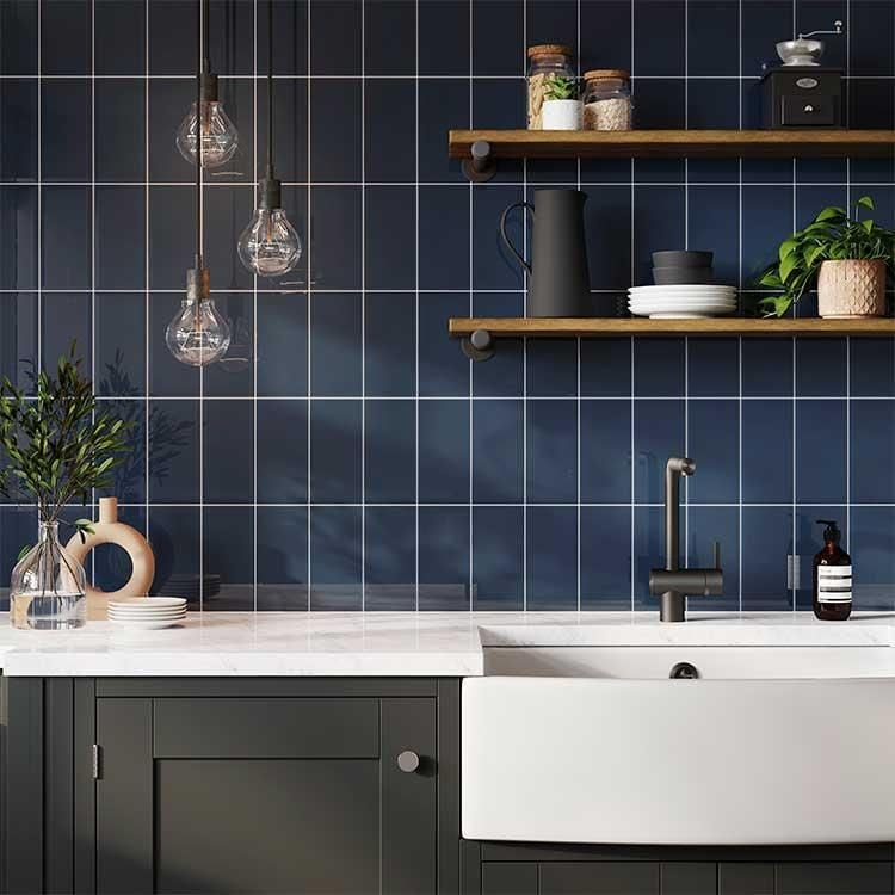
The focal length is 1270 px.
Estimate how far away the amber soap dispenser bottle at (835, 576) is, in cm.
263.5
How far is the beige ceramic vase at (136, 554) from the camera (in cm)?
268.0
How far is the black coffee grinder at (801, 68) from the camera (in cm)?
262.1
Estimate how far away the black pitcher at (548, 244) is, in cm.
264.8
